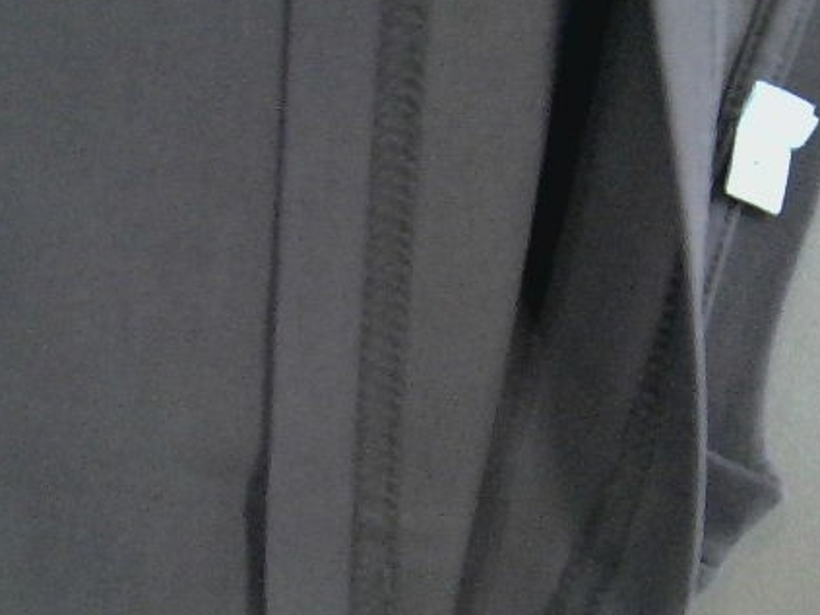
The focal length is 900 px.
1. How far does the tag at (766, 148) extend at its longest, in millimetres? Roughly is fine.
~20 millimetres.
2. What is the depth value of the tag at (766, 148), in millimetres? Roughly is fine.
~148 millimetres.
